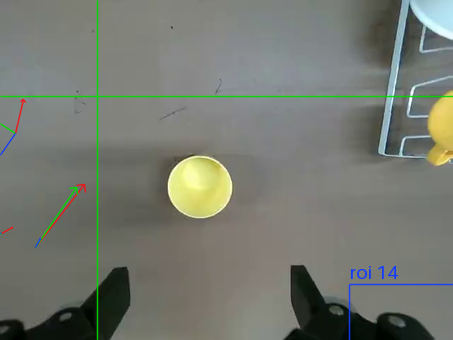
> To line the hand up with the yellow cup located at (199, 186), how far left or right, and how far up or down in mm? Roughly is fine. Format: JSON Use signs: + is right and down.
{"right_mm": -30, "down_mm": -7}
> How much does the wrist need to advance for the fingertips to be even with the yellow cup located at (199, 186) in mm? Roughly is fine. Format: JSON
{"answer_mm": 228}
